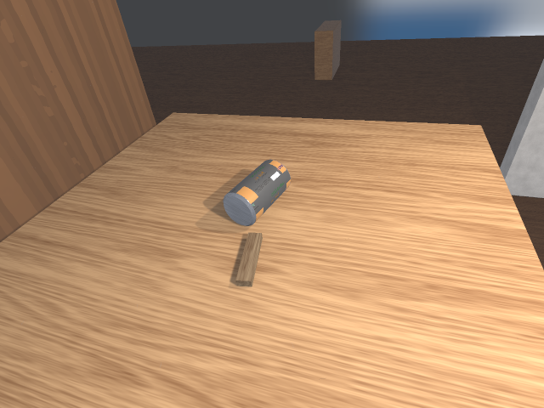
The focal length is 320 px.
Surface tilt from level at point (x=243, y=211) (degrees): 90
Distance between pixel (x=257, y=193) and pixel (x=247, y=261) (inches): 4.5
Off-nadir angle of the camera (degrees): 53
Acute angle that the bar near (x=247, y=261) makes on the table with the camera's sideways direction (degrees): 83
